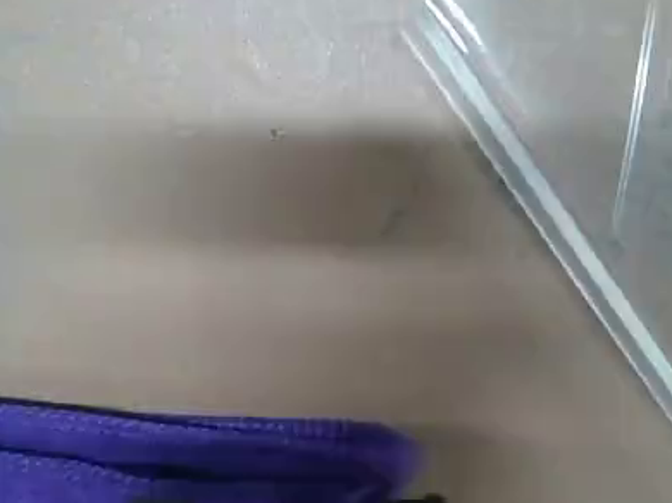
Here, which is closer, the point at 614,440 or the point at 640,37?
the point at 640,37

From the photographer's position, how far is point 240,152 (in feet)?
0.581

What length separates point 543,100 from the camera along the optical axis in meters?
0.174

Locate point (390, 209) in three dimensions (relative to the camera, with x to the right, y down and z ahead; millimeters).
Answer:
(14, -11, 179)

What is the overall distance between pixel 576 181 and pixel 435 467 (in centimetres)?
9.0

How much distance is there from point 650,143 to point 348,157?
78 mm

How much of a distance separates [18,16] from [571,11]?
13.7 centimetres

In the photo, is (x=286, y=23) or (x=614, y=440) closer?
(x=286, y=23)

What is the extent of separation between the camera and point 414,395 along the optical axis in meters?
0.189

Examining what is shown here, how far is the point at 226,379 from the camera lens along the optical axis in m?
0.189

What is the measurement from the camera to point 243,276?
0.183 m

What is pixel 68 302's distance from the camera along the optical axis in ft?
0.610

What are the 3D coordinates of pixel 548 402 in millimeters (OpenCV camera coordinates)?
(61, 44, 189)

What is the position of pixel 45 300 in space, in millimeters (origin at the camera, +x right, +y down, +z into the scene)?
(-82, 14, 186)

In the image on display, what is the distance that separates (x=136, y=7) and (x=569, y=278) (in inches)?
5.21

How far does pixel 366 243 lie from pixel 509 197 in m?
0.040

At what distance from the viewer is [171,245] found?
182 millimetres

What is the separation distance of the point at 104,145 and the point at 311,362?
0.081 meters

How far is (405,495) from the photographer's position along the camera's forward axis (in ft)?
0.639

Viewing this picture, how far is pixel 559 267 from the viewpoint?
18.2 cm
